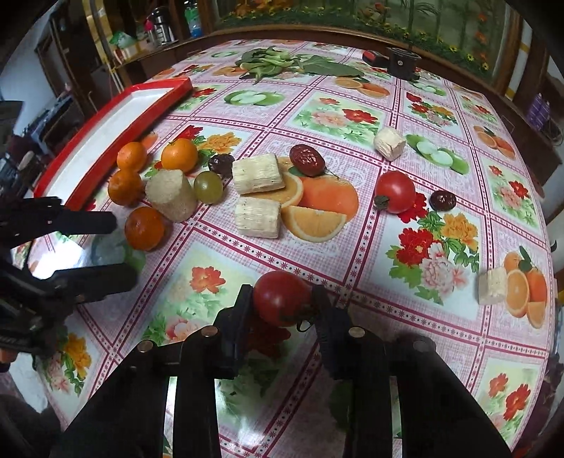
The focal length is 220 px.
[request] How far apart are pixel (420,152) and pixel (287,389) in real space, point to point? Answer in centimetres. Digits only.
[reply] 24.3
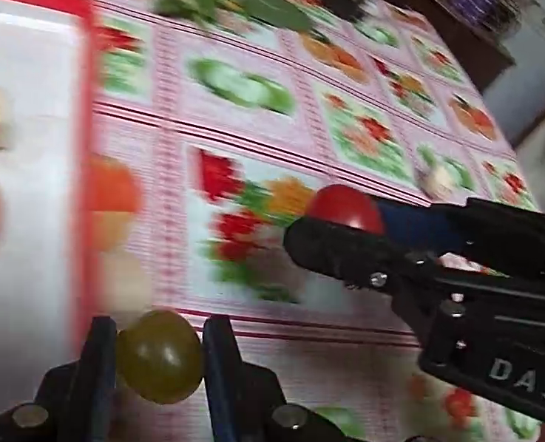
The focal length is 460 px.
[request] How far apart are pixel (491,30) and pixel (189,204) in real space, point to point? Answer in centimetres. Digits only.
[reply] 178.1
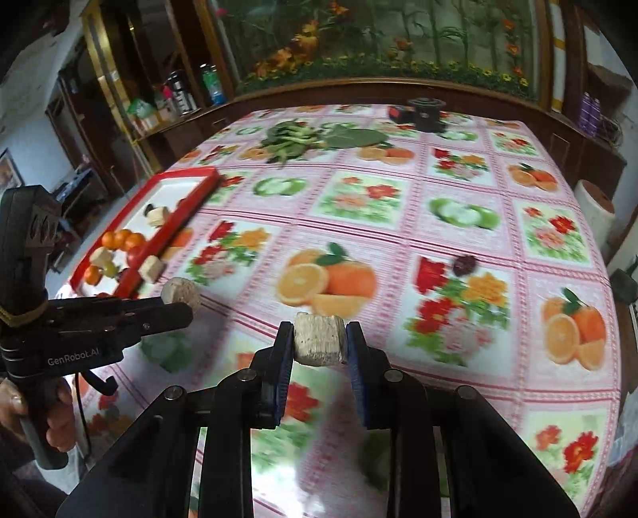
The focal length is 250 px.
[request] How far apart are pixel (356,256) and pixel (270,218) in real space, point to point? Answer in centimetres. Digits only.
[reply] 11.9
